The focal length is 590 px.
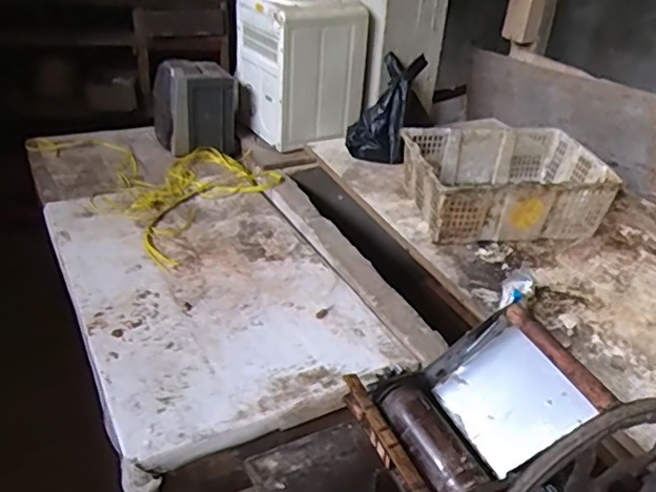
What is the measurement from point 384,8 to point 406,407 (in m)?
1.391

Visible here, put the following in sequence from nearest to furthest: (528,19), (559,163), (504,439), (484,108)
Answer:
1. (504,439)
2. (559,163)
3. (528,19)
4. (484,108)

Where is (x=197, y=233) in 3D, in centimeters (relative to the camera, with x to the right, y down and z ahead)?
(-32.4, -3.0, 145.9)

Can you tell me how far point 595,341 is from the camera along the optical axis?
1.143 metres

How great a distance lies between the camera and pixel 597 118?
1789 mm

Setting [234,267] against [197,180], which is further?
[197,180]

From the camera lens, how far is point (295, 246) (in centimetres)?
144.2

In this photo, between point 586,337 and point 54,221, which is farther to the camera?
point 54,221

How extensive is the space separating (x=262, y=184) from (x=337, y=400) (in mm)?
797

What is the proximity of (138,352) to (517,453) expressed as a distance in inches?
27.91

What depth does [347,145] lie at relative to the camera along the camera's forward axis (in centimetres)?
178.1

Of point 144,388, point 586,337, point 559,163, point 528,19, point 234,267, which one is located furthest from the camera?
point 528,19

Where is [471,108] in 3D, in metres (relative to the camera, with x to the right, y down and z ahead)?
(0.547, -0.523, 2.244)

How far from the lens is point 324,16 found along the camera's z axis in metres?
1.669

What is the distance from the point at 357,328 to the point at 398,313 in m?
0.106

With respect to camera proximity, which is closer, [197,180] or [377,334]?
[377,334]

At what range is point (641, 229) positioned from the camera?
1.518m

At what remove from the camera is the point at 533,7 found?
1.951 metres

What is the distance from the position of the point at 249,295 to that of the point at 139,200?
495 millimetres

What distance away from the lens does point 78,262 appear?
1.311m

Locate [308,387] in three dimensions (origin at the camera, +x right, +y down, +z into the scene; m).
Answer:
(-0.035, 0.251, 1.047)

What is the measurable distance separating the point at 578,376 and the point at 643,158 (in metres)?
1.303

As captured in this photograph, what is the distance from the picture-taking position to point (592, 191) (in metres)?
1.398
